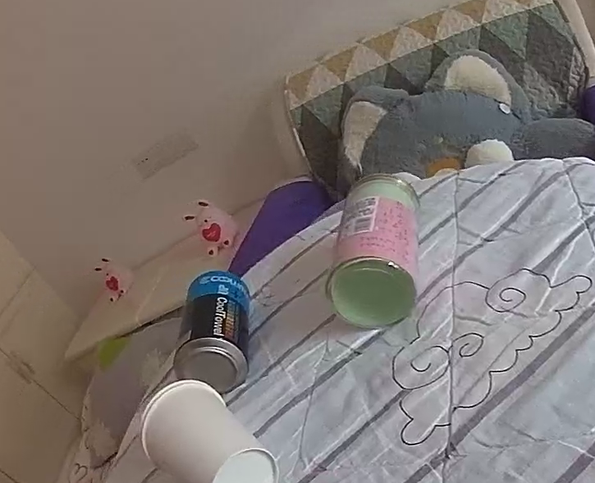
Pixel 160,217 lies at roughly 1.71 m from the camera.
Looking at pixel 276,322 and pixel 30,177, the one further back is pixel 30,177.
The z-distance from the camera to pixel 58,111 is 1.56 m.
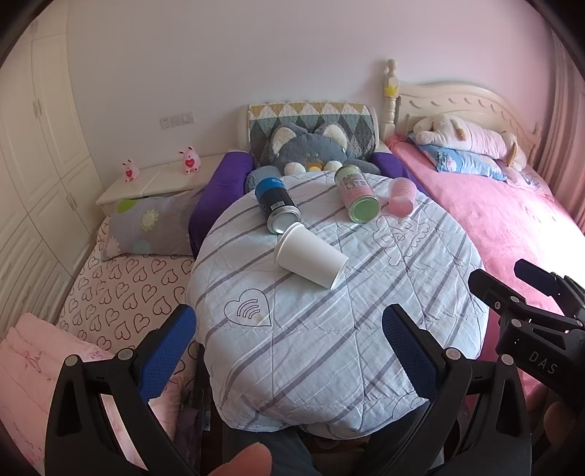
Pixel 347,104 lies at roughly 1.04 m from the camera.
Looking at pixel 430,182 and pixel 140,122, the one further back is pixel 140,122.
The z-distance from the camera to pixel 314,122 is 1.02 m.
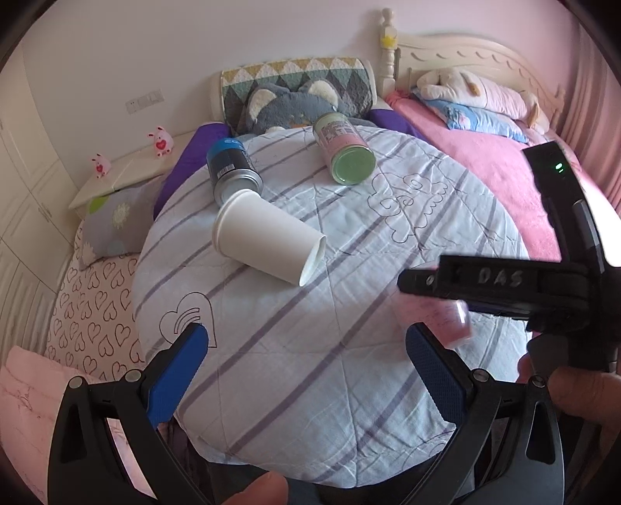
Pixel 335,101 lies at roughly 0.82 m from the camera.
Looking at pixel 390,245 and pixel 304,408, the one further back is pixel 390,245.
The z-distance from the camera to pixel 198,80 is 0.88 m.
